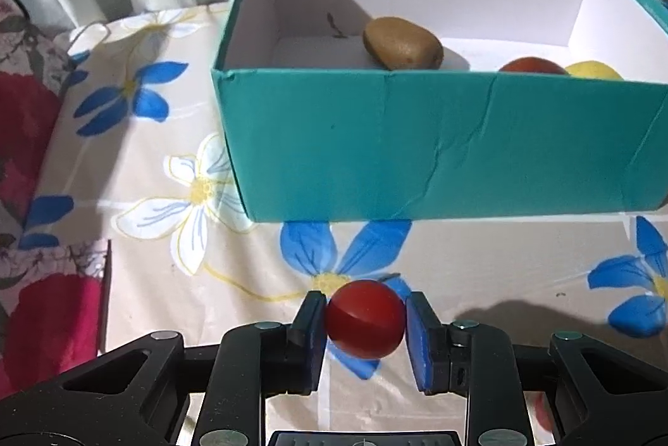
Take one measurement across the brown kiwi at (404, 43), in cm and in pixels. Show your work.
True span ≈ 6.2 cm
Edge pixels: (364, 43), (441, 43)
Apparent span = 441 - 364 = 77 px
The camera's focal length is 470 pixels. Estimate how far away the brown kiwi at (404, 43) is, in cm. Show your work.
Depth = focal length * true span / apparent span = 470 * 6.2 / 77 = 37.8 cm
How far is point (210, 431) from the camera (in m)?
0.06
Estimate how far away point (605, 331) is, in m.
0.24
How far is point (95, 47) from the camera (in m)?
0.41
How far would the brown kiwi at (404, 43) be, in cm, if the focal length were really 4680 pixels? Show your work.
Depth = focal length * true span / apparent span = 4680 * 6.2 / 77 = 376.8 cm
